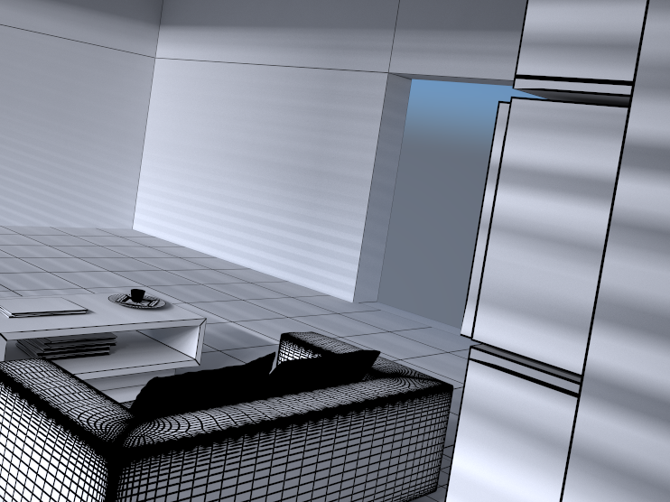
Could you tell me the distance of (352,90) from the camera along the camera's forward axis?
7.72 meters

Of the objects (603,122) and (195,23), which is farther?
(195,23)

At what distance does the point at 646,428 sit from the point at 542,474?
0.33 meters

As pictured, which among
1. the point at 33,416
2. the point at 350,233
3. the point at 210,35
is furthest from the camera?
the point at 210,35

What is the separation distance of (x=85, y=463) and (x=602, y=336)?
1.80 metres

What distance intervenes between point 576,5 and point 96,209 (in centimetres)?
929

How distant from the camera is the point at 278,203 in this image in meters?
8.43

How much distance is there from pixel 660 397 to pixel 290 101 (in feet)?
25.0

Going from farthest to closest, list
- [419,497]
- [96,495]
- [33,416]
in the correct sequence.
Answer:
[419,497] > [33,416] > [96,495]

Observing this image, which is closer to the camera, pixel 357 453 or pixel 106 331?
pixel 357 453

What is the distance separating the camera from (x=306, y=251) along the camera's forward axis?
814cm

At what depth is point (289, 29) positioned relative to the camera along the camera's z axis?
834 centimetres

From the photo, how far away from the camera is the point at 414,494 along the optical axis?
11.1 ft

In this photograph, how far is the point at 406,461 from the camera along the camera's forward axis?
3.29m

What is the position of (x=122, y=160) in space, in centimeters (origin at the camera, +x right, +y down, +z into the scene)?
(-268, -115, 1000)

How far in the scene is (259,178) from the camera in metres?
8.64

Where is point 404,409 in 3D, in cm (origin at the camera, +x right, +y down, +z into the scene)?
(27, 62, 320)

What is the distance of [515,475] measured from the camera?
4.22 feet

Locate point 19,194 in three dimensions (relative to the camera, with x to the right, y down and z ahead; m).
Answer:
(-3.62, -0.65, 9.14)

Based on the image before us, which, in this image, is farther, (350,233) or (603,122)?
(350,233)

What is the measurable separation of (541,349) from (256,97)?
775 cm

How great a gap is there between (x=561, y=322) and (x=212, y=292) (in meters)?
6.18

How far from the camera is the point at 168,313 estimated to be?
4.58 meters
